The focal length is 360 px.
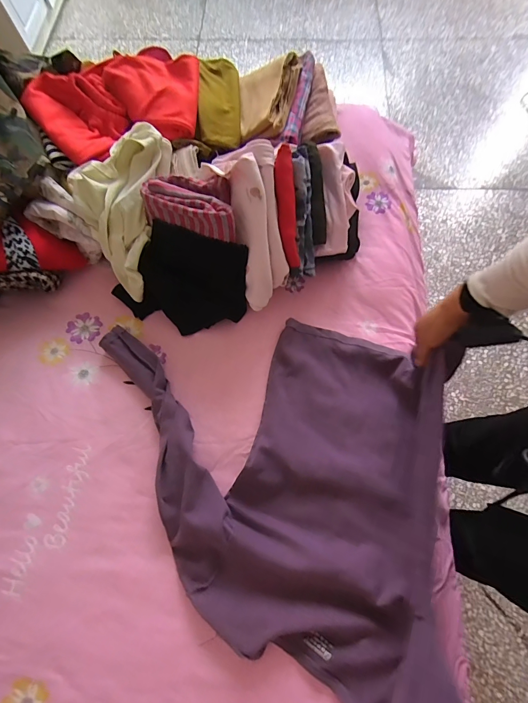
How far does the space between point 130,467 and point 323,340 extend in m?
0.43

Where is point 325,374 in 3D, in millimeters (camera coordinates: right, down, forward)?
(118, 45, 682)

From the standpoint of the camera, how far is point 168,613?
0.56 meters

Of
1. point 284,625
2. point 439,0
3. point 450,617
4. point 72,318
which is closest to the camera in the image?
point 284,625

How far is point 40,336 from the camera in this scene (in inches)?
27.90

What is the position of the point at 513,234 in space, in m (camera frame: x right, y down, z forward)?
(0.970, -0.456, 1.383)

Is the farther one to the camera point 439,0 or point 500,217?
point 439,0

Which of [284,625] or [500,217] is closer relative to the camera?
[284,625]

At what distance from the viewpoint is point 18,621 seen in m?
0.54

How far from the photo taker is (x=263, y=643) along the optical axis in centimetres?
52.4

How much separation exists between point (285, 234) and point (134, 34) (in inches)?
70.26

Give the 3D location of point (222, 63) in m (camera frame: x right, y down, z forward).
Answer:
(-0.093, -0.650, 0.802)

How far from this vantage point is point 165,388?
0.65 metres

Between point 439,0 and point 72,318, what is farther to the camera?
point 439,0

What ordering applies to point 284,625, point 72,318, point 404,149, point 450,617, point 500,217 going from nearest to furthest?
point 284,625
point 450,617
point 72,318
point 404,149
point 500,217

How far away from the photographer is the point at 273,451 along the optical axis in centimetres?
61.3

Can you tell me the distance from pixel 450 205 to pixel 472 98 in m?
0.59

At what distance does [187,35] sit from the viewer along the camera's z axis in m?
1.67

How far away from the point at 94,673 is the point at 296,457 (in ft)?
1.43

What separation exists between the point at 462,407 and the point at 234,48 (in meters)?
1.89

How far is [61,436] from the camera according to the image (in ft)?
2.11

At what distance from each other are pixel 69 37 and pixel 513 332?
225.6cm

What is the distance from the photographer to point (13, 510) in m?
0.60
